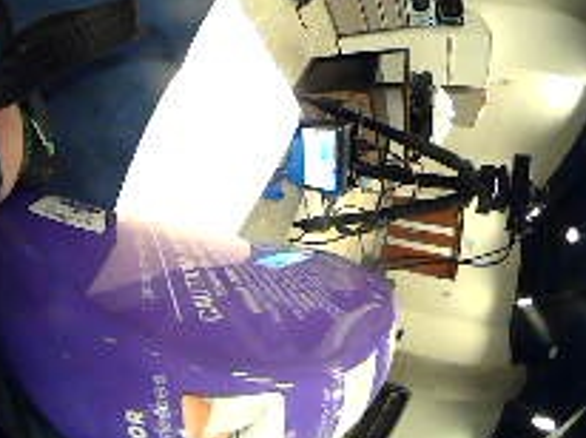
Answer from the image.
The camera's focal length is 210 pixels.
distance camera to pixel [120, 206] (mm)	171
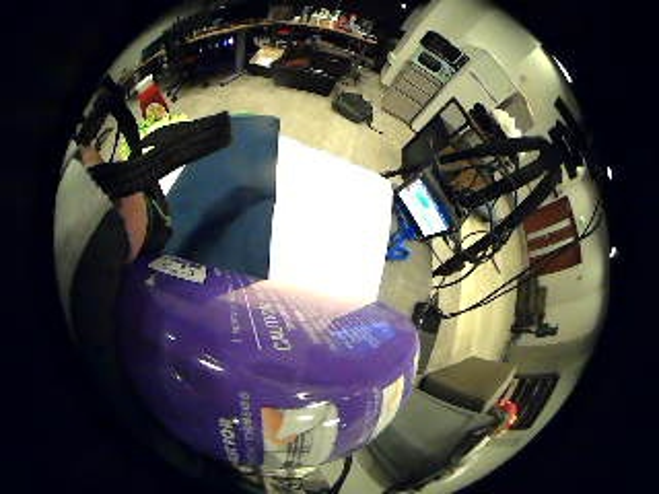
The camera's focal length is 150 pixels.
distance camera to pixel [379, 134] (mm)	1128
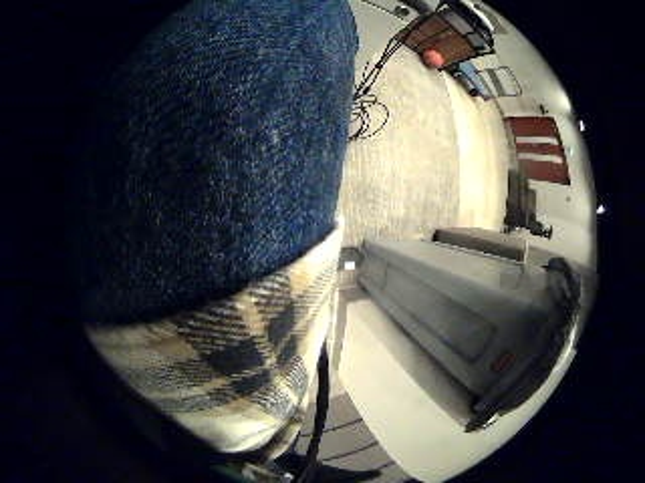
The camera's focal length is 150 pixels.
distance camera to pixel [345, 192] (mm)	627
